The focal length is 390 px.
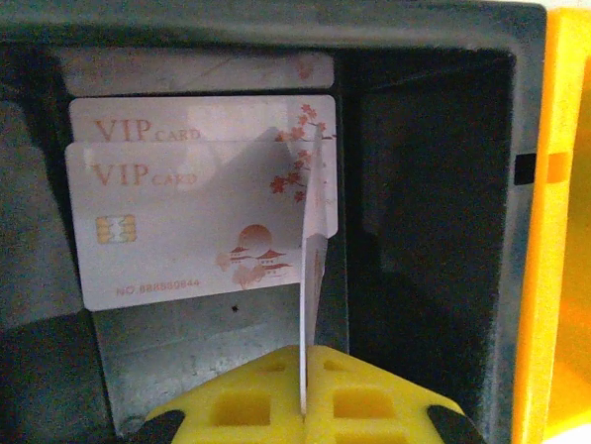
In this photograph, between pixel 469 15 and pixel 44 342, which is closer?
pixel 469 15

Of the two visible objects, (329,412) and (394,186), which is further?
(394,186)

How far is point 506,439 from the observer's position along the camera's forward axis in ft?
0.341

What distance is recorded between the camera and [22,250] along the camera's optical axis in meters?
0.114

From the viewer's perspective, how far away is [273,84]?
0.124 meters

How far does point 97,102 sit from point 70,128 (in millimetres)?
11

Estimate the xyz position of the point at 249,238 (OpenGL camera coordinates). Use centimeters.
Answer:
(-1.6, -0.6, -14.1)

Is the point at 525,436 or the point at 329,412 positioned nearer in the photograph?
the point at 329,412

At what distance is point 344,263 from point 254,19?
4.40 inches

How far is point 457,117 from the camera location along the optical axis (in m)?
0.096

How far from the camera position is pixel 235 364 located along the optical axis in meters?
0.152

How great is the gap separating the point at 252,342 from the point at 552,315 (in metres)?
0.101

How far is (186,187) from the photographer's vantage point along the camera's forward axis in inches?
5.08

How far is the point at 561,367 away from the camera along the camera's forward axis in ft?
0.644

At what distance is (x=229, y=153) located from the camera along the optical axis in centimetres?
13.2

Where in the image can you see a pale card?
[307,281]

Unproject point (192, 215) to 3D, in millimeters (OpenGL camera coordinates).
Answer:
(-35, 2, -132)

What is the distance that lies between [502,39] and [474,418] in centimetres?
9.5
